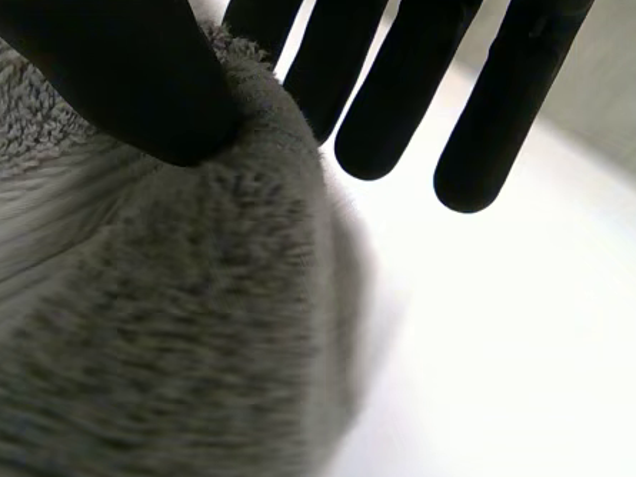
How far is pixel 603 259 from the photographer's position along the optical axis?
1.478ft

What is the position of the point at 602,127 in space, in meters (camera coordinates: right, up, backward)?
(0.326, 0.128, -0.649)

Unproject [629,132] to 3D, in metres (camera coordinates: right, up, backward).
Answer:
(0.351, 0.121, -0.639)

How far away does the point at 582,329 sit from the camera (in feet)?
1.17

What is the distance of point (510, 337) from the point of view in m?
0.31

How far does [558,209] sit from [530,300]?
16.4cm

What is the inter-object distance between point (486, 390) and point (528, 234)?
6.97 inches

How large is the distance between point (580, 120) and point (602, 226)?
20.3cm

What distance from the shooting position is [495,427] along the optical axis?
0.26 metres

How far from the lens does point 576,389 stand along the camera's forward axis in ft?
1.01

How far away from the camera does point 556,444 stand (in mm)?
271

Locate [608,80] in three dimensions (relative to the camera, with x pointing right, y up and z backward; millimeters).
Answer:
(323, 176, -625)

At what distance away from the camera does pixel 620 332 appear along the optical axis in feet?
1.23

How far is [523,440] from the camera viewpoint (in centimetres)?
26.4

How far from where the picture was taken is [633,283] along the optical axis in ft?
1.45

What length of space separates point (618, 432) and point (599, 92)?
458 millimetres

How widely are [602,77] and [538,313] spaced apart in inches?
15.97

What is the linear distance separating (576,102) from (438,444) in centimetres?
53.7
